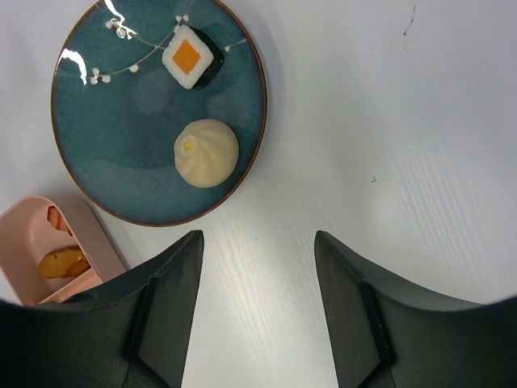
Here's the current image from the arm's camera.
Q: To set a cup down right next to the teal plate at (117, 123), which side of the image should it go on, left or right? Answer in JSON.
A: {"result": "left"}
Q: To move the teal plate at (117, 123) toward the middle of the image, do I slide it left or right? Answer in JSON.
A: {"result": "right"}
